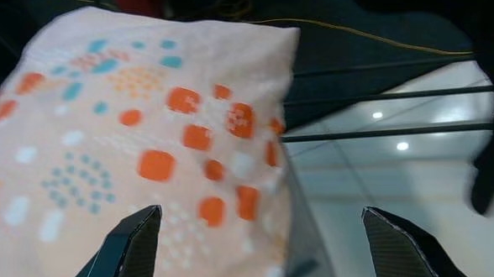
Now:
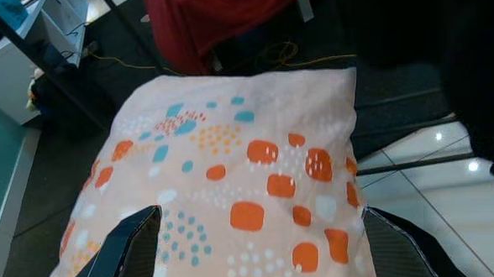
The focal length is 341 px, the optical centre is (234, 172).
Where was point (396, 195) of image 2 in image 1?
[328, 164]
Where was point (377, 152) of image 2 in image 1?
[317, 120]
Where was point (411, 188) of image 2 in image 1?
[342, 158]
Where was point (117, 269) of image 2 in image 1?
on the gripper
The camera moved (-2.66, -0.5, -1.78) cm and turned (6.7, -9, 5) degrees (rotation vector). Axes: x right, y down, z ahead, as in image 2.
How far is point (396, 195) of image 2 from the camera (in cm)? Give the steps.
In image 1: (328, 164)
Lens distortion: small
Corrected for the turn = (328, 164) rotated by (-6.7, 9, -5) degrees = (390, 194)
Shift in x = 390 − 396 = -6 px, too small to triangulate
Depth ≈ 89.4 cm
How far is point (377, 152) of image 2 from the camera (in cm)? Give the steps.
In image 1: (317, 120)
Lens distortion: small
Corrected for the turn = (317, 120) rotated by (-6.7, 9, -5) degrees = (372, 149)
Shift in x = 372 − 377 = -5 px, too small to triangulate
Depth ≈ 99.7 cm
